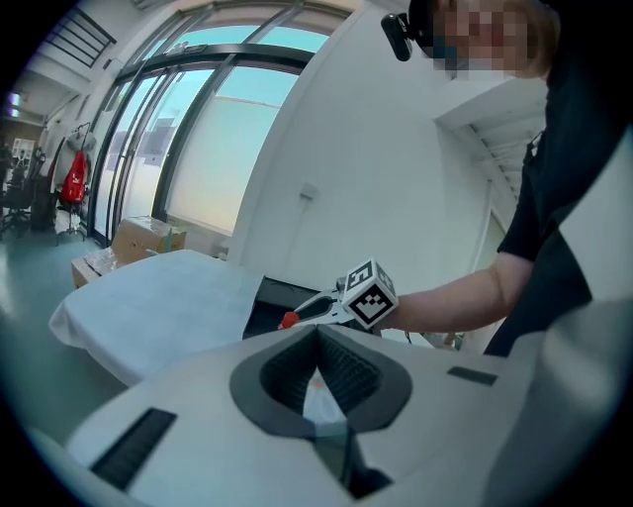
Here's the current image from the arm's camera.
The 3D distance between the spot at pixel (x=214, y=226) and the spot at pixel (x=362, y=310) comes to 1436 mm.
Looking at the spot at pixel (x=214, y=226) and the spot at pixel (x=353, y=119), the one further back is the spot at pixel (x=214, y=226).
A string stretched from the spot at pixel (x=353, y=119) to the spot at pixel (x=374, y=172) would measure 428 mm.
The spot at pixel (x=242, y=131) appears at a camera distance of 1031 mm.
